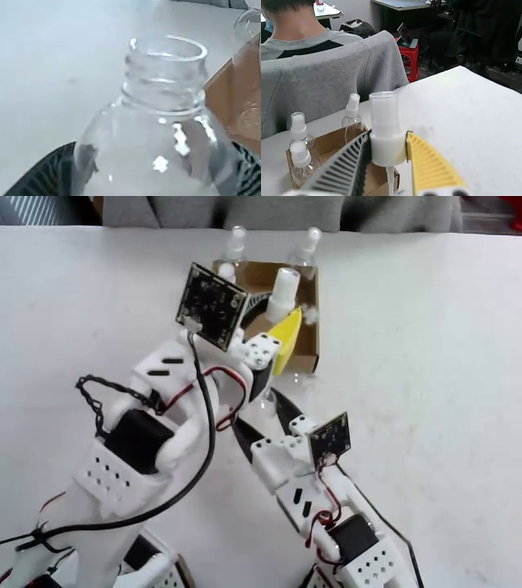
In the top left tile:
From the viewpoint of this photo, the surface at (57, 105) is 39 centimeters away.
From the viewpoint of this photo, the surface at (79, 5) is 59 centimeters away.
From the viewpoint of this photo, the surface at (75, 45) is 49 centimeters away.
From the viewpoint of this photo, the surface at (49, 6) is 60 centimeters away.
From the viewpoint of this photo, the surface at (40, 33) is 53 centimeters away.
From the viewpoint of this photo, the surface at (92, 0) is 60 centimeters away.
